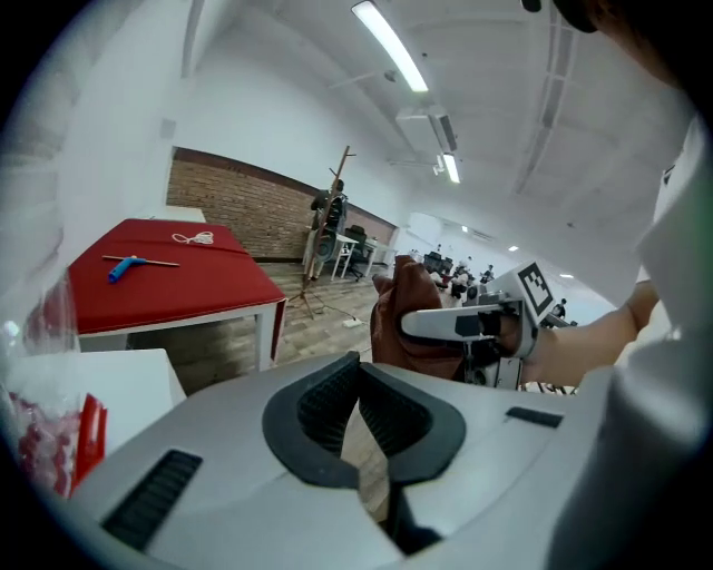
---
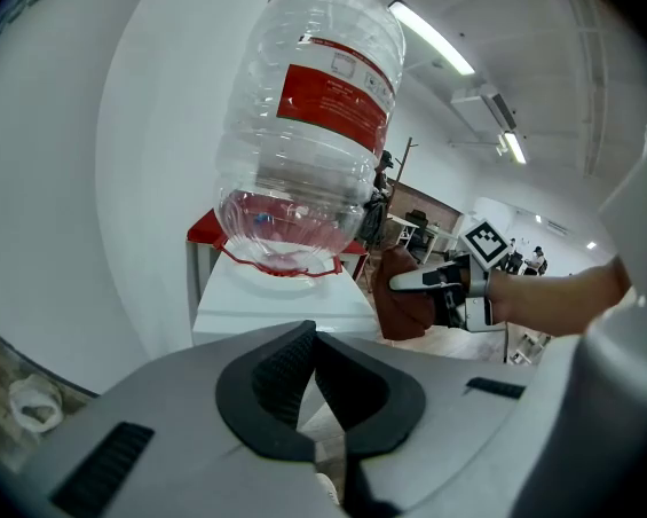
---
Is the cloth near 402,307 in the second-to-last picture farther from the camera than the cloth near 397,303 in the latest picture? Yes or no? no
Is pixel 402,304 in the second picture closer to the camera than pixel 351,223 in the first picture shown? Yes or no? yes
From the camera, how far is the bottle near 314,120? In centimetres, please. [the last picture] 14 cm
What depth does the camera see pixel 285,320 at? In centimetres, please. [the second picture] 23 cm
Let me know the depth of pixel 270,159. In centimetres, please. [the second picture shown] 15 cm
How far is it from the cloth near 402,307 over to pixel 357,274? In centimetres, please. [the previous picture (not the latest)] 321 cm
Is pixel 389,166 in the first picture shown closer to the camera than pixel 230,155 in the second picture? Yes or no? no
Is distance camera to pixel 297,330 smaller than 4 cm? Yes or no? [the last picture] no
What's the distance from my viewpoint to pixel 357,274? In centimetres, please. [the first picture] 336 cm
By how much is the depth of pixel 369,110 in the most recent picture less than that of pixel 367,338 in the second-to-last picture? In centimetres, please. 156 cm
